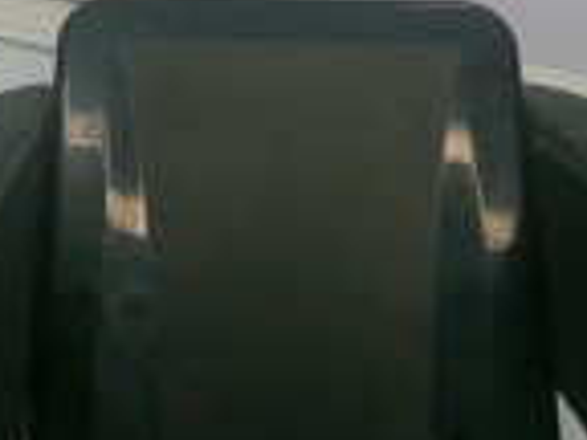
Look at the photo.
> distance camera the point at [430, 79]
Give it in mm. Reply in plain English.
Measured from the camera, the point at [430, 79] is 95 millimetres away.
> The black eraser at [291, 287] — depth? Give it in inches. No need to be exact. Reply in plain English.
The black eraser at [291, 287] appears at a camera distance of 3 inches.
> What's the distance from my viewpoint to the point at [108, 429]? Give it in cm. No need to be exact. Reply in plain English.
The point at [108, 429] is at a depth of 8 centimetres.
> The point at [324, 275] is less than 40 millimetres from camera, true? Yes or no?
no
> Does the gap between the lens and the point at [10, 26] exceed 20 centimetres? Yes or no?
no
